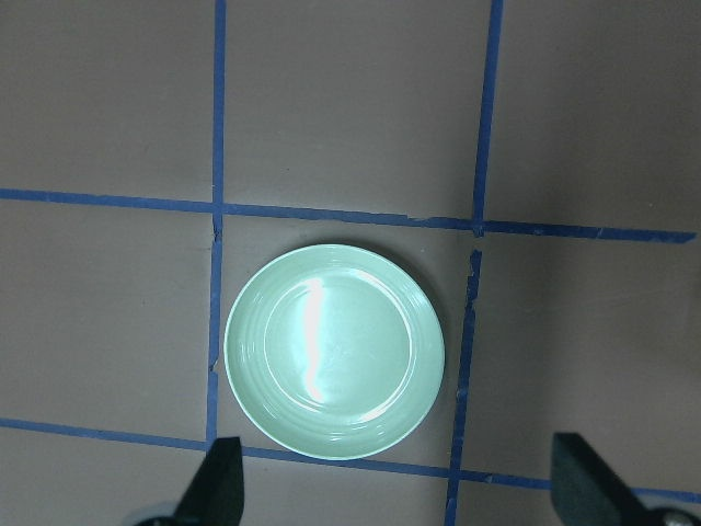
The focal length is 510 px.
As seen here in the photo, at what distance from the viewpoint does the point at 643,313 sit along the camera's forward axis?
17.89 inches

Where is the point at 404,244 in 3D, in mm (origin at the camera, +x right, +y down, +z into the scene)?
(45, -16, 466)

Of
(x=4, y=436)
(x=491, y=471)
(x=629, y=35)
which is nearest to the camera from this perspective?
(x=629, y=35)

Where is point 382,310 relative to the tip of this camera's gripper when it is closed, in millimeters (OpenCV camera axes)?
(14, -13, 311)

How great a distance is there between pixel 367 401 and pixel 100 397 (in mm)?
274

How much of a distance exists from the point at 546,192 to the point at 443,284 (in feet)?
0.40

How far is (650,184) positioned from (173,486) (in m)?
0.54

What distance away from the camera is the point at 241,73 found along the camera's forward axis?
1.507 feet

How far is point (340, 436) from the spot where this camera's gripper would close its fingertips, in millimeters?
344

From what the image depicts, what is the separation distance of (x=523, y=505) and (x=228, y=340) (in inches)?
12.81

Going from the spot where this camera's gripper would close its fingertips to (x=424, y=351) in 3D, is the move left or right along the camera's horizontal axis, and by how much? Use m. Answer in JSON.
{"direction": "right", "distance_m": 0.052}

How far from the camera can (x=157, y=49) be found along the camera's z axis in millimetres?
463

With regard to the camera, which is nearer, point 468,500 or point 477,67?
point 477,67

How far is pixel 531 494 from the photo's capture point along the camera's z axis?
48.8cm

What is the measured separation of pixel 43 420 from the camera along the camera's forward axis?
0.53 meters

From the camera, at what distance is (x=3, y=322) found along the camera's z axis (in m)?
0.52

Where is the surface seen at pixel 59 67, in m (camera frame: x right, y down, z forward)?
(-0.278, -0.183, 0.474)

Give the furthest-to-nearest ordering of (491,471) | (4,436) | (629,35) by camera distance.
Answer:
1. (4,436)
2. (491,471)
3. (629,35)

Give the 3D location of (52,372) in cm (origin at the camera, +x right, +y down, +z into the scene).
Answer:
(-31.1, 11.3, 51.8)

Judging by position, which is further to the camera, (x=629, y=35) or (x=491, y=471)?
(x=491, y=471)

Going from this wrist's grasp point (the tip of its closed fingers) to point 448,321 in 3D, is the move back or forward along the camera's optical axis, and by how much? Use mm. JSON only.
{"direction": "forward", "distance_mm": 311}

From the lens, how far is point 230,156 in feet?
1.54

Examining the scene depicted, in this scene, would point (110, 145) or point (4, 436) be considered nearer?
point (110, 145)

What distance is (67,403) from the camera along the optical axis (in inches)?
20.54

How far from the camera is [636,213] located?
44.4 centimetres

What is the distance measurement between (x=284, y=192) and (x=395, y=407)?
22.7 cm

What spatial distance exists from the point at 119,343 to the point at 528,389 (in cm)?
40.1
